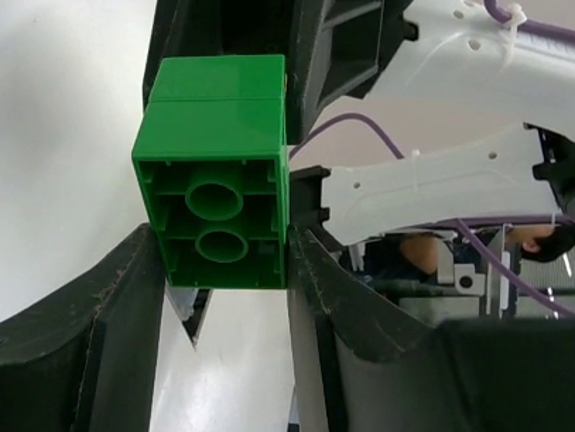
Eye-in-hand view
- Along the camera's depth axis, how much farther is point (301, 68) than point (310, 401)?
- 1.9 inches.
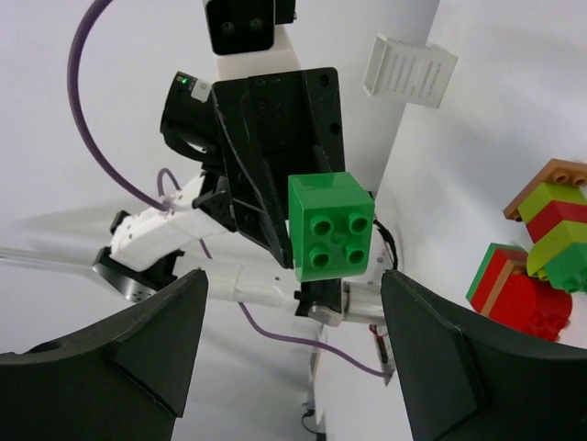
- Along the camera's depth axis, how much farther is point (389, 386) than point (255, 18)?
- 13.4 inches.
